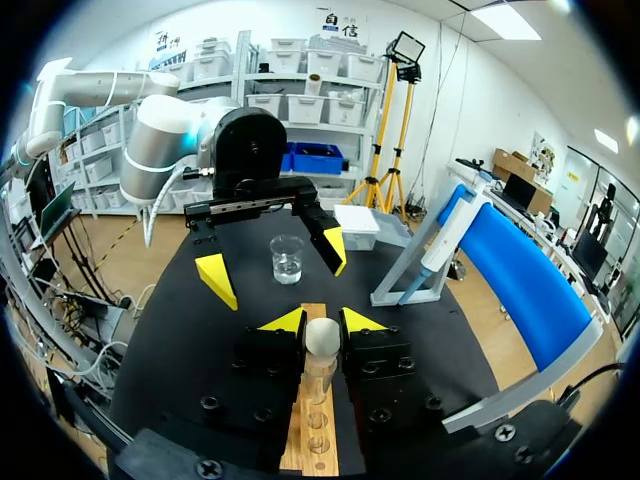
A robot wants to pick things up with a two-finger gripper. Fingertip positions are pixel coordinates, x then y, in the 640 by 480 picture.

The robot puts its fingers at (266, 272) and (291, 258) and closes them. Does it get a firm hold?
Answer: No

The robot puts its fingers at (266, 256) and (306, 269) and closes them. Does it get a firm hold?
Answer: Yes

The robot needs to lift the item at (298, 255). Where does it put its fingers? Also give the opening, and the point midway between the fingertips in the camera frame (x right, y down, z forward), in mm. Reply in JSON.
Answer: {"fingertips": [[267, 265], [306, 265]], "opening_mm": 76, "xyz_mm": [-72, 60, 400]}

